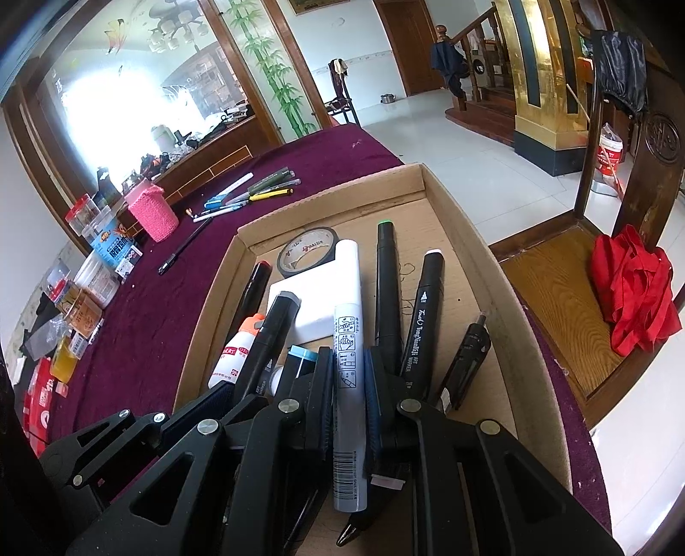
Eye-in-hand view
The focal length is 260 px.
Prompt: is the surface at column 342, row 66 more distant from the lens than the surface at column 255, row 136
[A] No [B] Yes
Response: B

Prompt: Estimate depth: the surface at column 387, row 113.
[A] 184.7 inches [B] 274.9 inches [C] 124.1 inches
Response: C

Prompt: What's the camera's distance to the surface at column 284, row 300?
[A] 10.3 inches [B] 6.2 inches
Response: B

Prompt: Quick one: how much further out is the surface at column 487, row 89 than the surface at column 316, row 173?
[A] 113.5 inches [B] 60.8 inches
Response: B

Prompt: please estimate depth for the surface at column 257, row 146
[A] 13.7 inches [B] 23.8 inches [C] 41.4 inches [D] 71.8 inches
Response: C

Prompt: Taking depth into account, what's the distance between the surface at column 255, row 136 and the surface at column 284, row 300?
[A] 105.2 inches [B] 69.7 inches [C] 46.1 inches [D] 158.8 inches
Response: C

